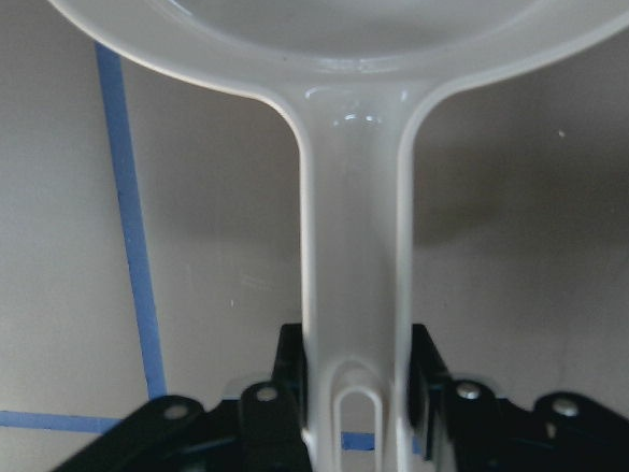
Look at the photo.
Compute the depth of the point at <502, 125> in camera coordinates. Approx. 19.4 centimeters
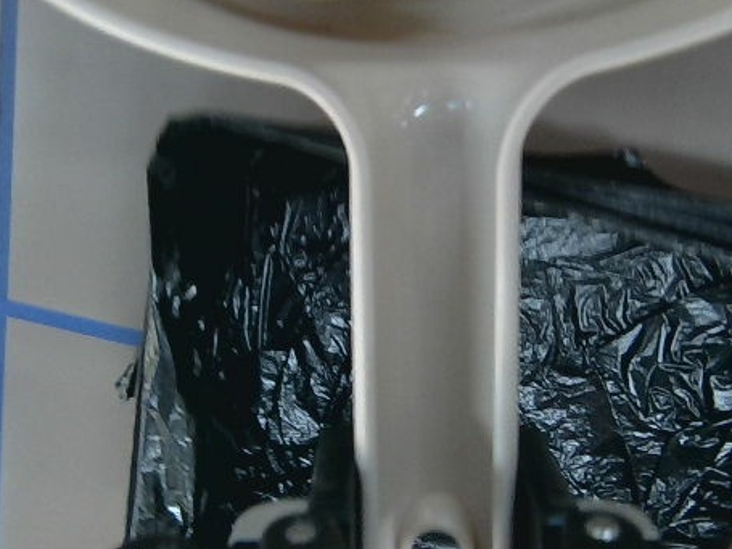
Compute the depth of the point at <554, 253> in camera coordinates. Approx. 33.1 centimeters
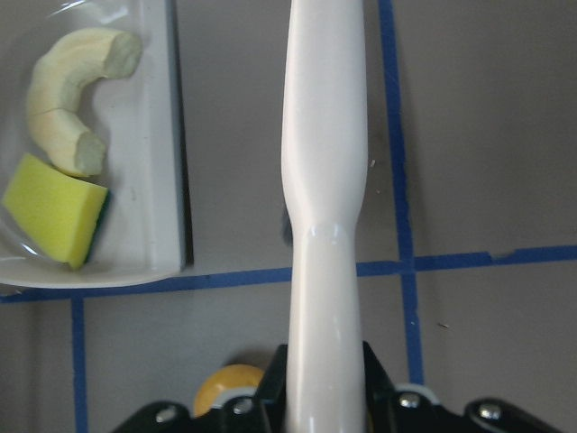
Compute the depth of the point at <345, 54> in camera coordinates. Approx. 17.0 centimeters
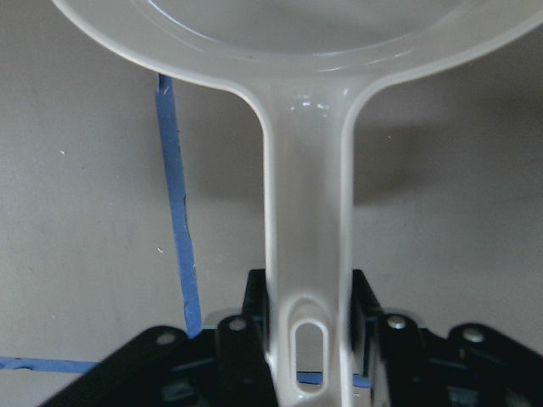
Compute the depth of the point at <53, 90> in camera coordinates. Approx. 21.0 centimeters
